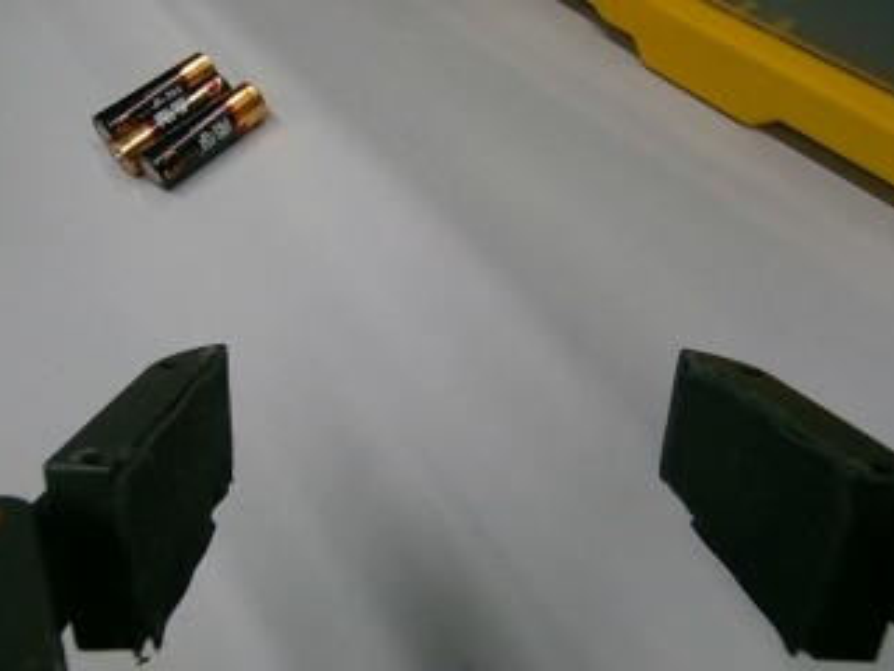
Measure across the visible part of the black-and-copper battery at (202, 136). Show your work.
Actual size ≈ 5.0 cm
Opposite edges: (148, 176), (259, 96)
Size in the image = √((259 - 148)² + (176 - 96)²) = 137 px
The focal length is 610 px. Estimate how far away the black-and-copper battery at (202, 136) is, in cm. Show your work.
Depth = focal length · actual size / size in the image = 610 · 5.0 / 137 = 22.3 cm
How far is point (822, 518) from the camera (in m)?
0.07
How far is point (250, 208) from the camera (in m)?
0.21
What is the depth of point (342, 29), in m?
0.26
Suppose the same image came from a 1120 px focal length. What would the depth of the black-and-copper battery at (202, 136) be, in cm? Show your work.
Depth = focal length · actual size / size in the image = 1120 · 5.0 / 137 = 40.9 cm
